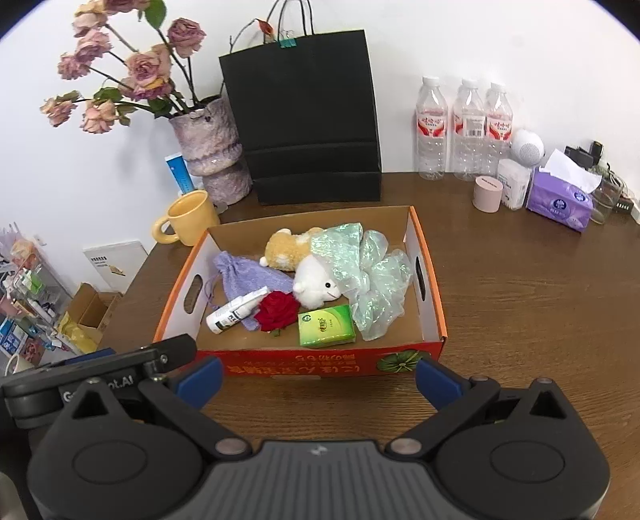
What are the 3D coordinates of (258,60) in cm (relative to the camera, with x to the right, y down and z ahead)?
(-10.2, -37.8, 37.8)

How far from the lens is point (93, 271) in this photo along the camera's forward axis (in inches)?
44.73

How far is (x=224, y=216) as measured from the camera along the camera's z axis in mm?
617

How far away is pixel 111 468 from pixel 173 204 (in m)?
0.612

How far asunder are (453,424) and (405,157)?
2.127ft

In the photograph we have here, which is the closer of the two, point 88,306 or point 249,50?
point 249,50

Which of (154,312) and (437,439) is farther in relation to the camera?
(154,312)

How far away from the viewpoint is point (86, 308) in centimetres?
117.1

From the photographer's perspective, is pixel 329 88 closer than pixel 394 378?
No

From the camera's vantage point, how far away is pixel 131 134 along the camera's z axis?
0.613 meters

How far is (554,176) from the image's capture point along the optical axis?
1.350ft

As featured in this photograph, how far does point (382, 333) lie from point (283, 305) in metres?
0.127

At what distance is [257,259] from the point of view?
1.608 feet

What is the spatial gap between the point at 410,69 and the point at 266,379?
0.598 meters

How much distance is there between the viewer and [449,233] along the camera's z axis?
0.463 metres

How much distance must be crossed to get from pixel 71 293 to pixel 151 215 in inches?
45.78

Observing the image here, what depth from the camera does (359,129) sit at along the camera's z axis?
1.466 ft

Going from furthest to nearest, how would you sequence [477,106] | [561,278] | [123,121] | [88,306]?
[88,306], [477,106], [123,121], [561,278]

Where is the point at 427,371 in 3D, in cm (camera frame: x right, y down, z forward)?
(4.5, 3.5, 11.7)

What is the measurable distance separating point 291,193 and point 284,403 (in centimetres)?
41.0

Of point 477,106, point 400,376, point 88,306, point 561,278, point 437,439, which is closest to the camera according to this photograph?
point 437,439

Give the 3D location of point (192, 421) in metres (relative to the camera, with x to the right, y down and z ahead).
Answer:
(-0.031, 0.032, 0.063)

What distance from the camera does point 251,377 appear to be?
0.351 m
